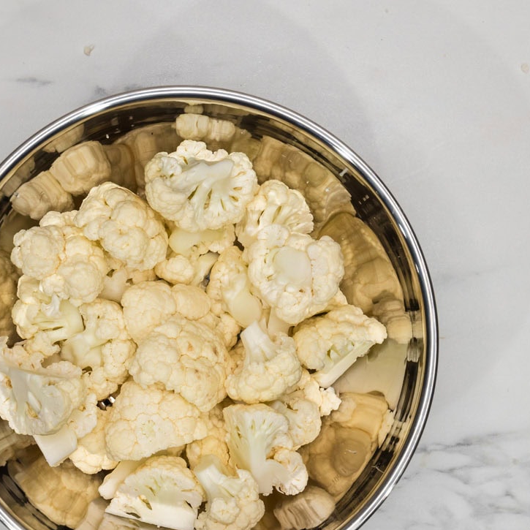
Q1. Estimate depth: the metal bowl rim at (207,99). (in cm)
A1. 39.9cm.

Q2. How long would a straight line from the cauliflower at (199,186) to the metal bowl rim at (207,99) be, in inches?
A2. 1.6in.

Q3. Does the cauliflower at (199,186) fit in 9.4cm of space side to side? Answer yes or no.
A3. Yes.

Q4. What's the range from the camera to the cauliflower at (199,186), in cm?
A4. 40.3cm.

